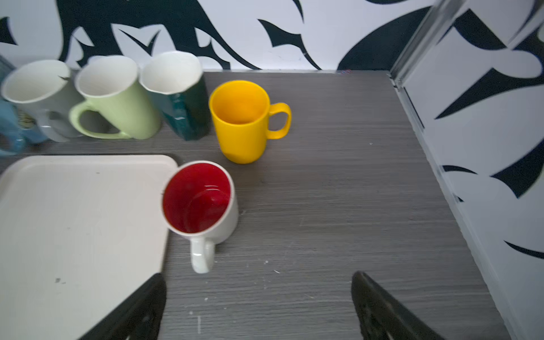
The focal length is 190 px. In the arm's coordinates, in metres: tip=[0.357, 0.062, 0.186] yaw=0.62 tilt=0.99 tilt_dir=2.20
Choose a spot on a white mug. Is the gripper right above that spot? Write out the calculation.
White mug: pixel (200, 205)
Going straight down, the gripper lands at: (265, 286)
Error right in the image ~ -0.096 m
Error up in the image ~ 0.097 m
Image right, in the arm's axes = (cos(yaw), sin(yaw)) = (cos(0.62), sin(0.62)) = (0.814, 0.581)
Image up, in the arm's axes = (-sin(yaw), cos(yaw)) = (-0.581, 0.814)
Move = error right * image right + error up * image up = -0.096 * (0.814, 0.581) + 0.097 * (-0.581, 0.814) = (-0.135, 0.023) m
Goal = tip + move = (0.357, 0.062) + (-0.135, 0.023) = (0.222, 0.085) m
Length of the move = sqrt((-0.135)**2 + 0.023**2) = 0.137 m
Lined up (within 0.02 m)? 0.137 >= 0.02, so no
